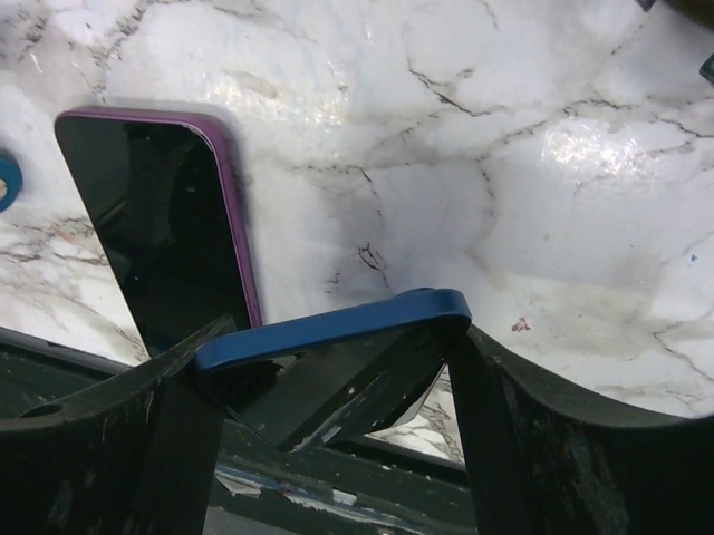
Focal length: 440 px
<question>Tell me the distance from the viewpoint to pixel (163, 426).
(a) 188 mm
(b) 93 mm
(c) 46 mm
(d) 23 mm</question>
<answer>(b)</answer>
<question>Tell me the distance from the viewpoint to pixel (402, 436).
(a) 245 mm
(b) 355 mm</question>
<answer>(a)</answer>
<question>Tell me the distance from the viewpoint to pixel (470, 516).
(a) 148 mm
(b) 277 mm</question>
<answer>(b)</answer>
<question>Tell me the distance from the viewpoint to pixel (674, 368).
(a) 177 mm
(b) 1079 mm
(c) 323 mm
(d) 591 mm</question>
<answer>(a)</answer>
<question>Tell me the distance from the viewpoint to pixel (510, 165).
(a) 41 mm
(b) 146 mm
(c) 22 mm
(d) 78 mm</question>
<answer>(b)</answer>
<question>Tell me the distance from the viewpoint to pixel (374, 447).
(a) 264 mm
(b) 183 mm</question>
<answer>(a)</answer>
